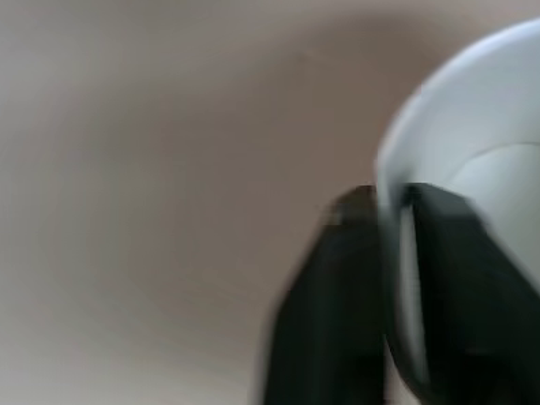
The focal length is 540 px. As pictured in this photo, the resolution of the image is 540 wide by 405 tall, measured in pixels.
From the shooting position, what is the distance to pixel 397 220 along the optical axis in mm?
87

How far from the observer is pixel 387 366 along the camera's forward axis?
0.205 feet

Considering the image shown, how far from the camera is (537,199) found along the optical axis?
132mm

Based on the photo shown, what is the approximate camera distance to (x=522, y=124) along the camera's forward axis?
0.118 m

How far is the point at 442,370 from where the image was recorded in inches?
2.58

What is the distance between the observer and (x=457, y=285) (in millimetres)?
65

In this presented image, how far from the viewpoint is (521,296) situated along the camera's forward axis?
6.4cm
